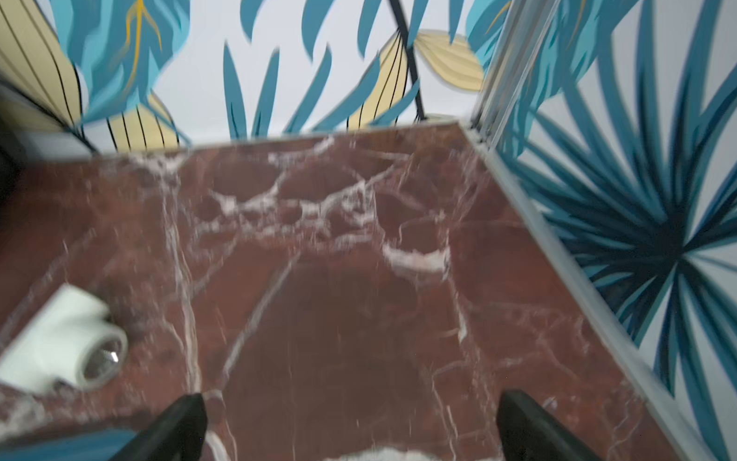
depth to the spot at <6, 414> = 7.7in.
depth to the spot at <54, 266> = 10.2in.
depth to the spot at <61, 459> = 7.2in.
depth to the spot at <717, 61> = 9.4in.
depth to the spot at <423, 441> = 8.5in.
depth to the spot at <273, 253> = 11.4in.
